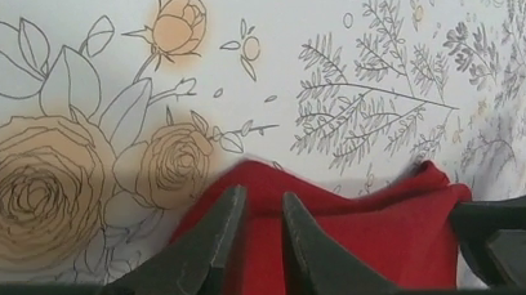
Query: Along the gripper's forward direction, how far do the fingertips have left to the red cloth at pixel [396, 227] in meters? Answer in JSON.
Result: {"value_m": 0.032}
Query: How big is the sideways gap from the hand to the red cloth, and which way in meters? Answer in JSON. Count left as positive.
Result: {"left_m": -0.059}
